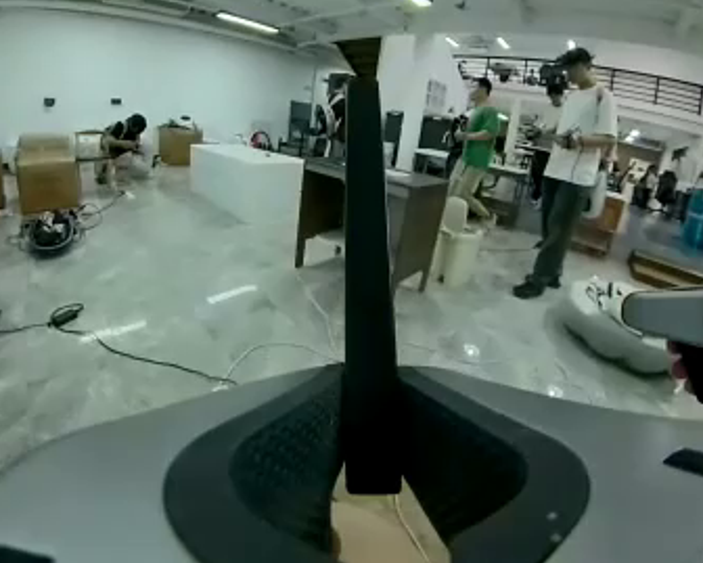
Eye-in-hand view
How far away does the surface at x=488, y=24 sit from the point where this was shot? That's 3.16 m.
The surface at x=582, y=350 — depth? Estimated at 1.64 m.
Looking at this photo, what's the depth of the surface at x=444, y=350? Depth: 1.59 m.
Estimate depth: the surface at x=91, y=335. 1.26 m, roughly.
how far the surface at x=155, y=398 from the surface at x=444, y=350 Straight line: 1.29 m.
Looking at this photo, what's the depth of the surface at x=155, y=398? It's 1.08 m away.
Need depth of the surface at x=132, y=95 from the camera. The surface at x=132, y=95 sits about 4.17 m away.
